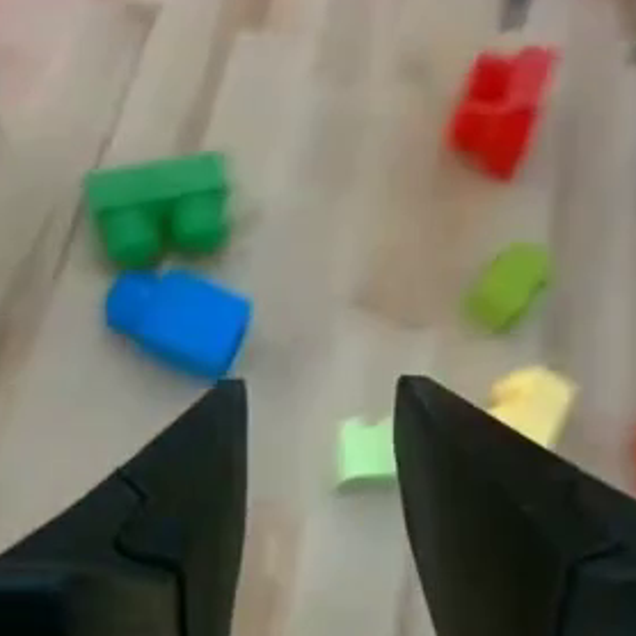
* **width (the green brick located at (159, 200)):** 5.7 centimetres
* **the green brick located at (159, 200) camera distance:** 32.3 centimetres
